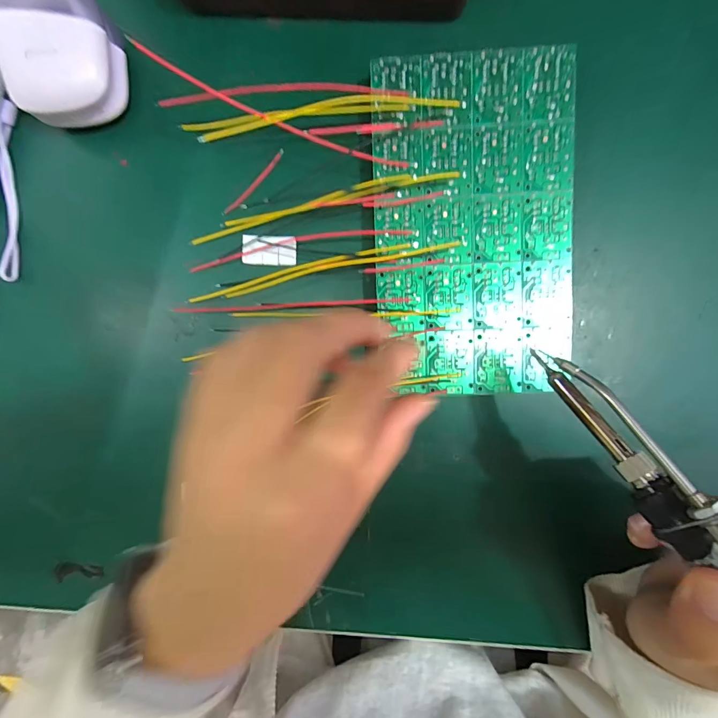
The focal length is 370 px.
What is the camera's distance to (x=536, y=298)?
0.652 feet

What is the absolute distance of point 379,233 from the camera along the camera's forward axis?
0.650ft

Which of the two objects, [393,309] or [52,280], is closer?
[393,309]

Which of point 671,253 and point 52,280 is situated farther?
point 671,253

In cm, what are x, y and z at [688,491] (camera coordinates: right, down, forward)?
(11.5, 4.6, 13.0)

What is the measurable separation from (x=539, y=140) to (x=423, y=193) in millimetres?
64

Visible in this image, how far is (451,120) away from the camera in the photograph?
0.193 m

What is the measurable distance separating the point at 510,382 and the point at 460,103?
14.7 cm

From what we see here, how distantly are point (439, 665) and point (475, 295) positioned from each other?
22.8 cm

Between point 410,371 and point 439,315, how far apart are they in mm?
34

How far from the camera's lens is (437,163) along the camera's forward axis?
0.640ft

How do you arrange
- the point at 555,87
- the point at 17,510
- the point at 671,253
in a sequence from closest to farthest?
1. the point at 555,87
2. the point at 17,510
3. the point at 671,253

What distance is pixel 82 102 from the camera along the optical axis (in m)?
0.188

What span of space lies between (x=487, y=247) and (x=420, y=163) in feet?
0.184

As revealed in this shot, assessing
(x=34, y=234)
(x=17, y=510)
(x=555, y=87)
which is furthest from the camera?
(x=17, y=510)

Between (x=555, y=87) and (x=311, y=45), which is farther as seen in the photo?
(x=311, y=45)

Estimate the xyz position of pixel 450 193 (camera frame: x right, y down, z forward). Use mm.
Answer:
(48, -87, 196)

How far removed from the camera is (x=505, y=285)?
19.8cm

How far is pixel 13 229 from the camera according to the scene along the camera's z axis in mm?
213

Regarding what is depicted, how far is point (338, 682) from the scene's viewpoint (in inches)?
8.75

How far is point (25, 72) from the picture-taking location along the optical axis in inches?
7.09

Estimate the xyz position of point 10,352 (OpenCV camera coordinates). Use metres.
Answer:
(-0.228, -0.004, 0.246)
